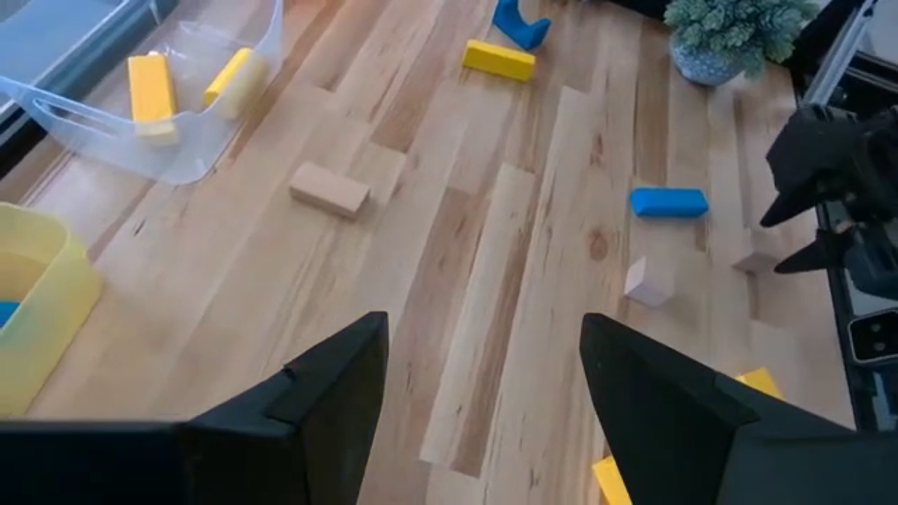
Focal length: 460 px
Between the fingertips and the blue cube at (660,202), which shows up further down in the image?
In the image, the fingertips appear further down.
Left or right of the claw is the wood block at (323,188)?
I'm going with left.
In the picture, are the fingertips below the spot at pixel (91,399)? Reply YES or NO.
NO.
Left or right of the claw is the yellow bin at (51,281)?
I'm going with left.
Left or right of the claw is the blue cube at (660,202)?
I'm going with right.
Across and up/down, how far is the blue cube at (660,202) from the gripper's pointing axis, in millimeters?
To center the blue cube at (660,202) on the tool axis, the gripper moves 194 mm to the right and 47 mm down.
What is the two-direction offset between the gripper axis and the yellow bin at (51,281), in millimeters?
Move the gripper 241 mm to the left and 46 mm down.
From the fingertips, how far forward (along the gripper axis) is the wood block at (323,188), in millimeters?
Approximately 277 mm.
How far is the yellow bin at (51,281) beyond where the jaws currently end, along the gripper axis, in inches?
Around 5.5 in to go.
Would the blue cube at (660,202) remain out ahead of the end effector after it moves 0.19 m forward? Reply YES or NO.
YES
